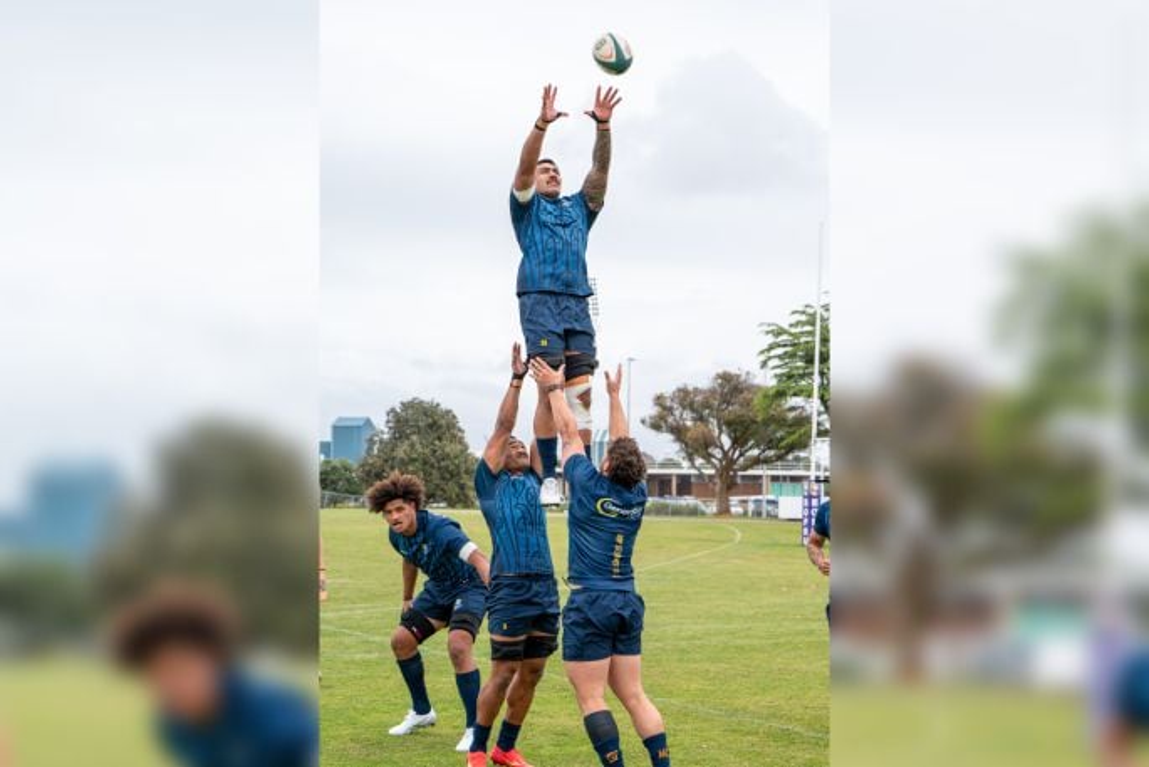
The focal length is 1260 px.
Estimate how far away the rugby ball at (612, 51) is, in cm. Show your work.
Edges: (612, 32), (612, 75)
True size ≈ 28.7 cm
Apparent size = 75 − 32 = 43 px
Depth = focal length × true size ÷ apparent size = 1260 × 28.7 ÷ 43 = 841.0 cm
